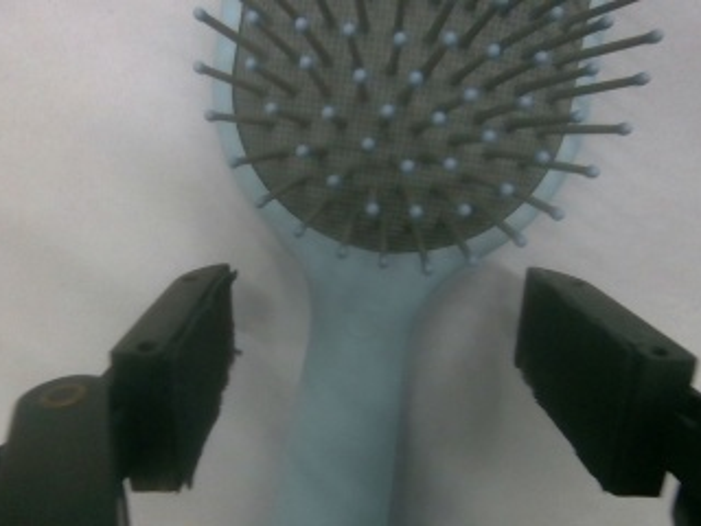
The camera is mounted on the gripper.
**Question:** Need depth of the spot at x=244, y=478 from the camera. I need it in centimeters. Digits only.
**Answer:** 12.3

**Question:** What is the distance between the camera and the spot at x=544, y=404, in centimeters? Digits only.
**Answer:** 8.5

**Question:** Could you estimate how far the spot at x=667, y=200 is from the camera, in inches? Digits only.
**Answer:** 4.4

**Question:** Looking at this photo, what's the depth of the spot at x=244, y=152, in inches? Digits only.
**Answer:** 3.3

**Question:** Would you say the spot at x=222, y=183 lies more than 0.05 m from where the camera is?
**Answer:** Yes.

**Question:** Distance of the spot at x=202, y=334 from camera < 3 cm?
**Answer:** No.

